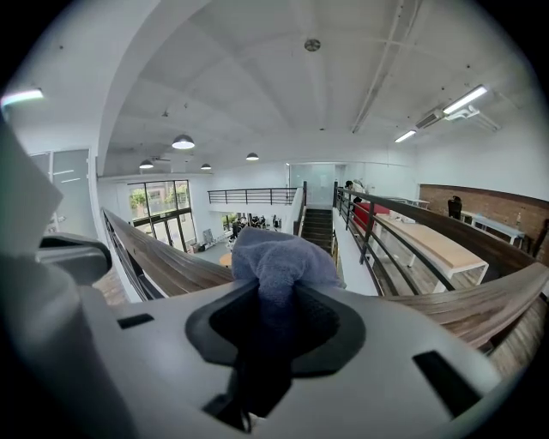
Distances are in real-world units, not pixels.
Operator: how far between point 213,246 and point 310,223
Robot: 712 centimetres
Operator: I'd like to know the distance between point 392,192 and point 206,183.
Robot: 1092 centimetres
Operator: What distance is point 206,183 from the camera at?
Robot: 843 centimetres
Operator: For this image, determine the depth of point 392,192.
Robot: 465 centimetres
